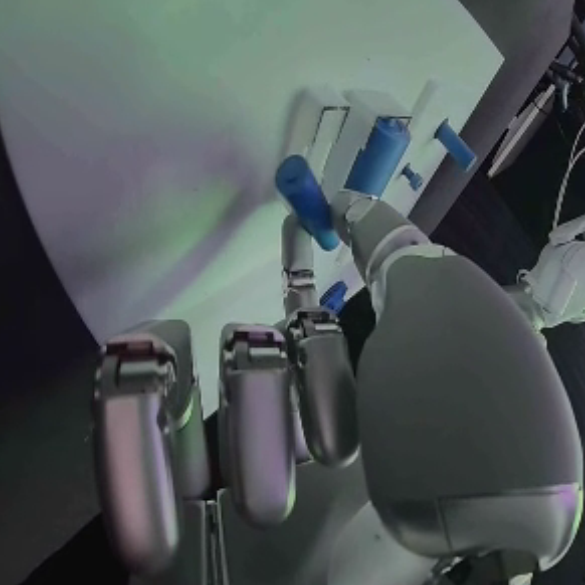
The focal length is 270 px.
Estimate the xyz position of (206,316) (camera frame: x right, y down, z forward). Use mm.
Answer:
(-60, 13, 186)

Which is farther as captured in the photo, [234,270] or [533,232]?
[533,232]

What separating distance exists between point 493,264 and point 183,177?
6.347 feet

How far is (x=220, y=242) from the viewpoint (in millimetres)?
146

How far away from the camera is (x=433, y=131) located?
0.686ft

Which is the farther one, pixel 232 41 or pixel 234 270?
pixel 234 270

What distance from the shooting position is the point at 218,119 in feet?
0.316

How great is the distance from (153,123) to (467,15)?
0.201 metres

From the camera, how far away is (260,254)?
182 mm

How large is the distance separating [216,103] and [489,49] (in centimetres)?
25.9

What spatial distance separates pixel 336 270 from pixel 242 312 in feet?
0.469

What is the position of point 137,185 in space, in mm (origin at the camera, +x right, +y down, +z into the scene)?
(-59, -31, 92)

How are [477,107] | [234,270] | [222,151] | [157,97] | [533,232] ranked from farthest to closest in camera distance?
[533,232] > [477,107] > [234,270] > [222,151] > [157,97]

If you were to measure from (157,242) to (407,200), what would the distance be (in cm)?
29.2

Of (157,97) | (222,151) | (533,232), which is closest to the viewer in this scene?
(157,97)

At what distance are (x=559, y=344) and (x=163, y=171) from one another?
2.516 meters

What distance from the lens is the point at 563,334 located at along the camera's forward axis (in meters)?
1.507

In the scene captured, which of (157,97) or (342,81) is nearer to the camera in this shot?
(157,97)

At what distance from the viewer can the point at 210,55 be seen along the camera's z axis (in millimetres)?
77

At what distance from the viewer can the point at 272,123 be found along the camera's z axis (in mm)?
114

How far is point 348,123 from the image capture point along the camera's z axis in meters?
0.122

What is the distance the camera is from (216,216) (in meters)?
0.132

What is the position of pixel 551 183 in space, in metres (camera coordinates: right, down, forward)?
(2.433, -0.885, 1.712)
